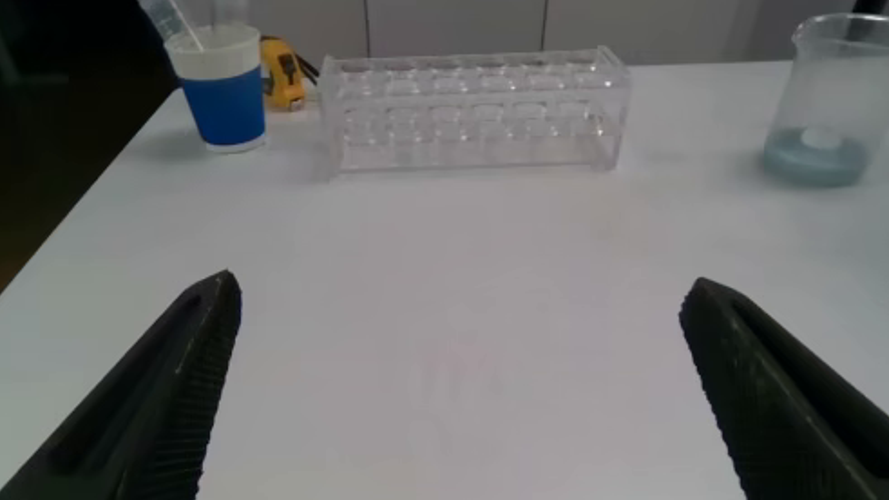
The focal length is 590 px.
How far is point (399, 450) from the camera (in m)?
0.273
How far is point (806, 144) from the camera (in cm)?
42.8
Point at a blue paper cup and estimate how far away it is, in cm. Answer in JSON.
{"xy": [218, 71], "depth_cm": 47.4}
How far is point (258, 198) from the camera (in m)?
0.459
